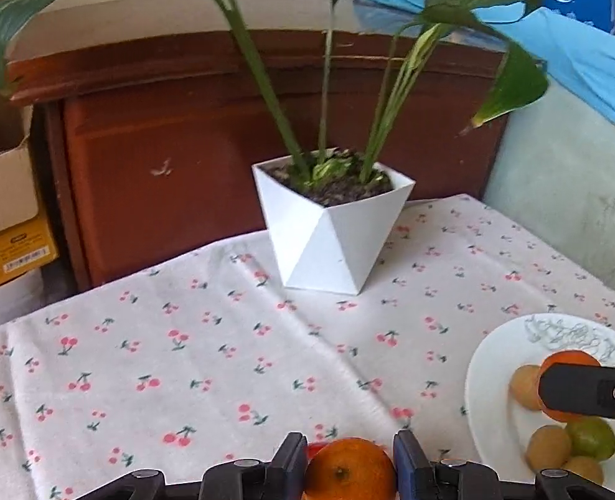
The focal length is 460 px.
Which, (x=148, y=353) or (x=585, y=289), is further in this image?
(x=585, y=289)

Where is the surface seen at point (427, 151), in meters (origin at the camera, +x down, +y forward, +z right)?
(-0.102, 0.453, 0.119)

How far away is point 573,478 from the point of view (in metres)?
0.079

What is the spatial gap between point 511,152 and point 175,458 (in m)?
0.485

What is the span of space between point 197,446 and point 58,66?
0.752ft

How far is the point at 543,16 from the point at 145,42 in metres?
0.436

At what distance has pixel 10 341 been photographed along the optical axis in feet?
0.898

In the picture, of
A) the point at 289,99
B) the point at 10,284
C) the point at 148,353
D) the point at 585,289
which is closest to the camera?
the point at 148,353

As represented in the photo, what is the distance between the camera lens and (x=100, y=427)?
9.02 inches

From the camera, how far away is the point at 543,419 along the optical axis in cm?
25.0

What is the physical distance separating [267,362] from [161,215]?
0.457ft

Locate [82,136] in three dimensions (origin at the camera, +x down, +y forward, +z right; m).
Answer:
(-0.078, 0.273, -0.146)

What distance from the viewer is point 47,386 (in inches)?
9.72

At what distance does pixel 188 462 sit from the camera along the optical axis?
21.9 centimetres

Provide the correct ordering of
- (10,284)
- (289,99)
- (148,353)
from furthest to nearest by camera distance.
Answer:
1. (10,284)
2. (289,99)
3. (148,353)

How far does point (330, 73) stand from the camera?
337mm

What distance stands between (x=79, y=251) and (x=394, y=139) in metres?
0.286

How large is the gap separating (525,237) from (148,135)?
14.66 inches

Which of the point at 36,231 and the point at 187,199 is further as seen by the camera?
the point at 36,231

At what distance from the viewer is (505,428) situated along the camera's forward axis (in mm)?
239

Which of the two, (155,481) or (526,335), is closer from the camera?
(155,481)

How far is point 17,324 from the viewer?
0.287 metres

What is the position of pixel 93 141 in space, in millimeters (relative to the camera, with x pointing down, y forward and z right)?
(-76, 278, -141)
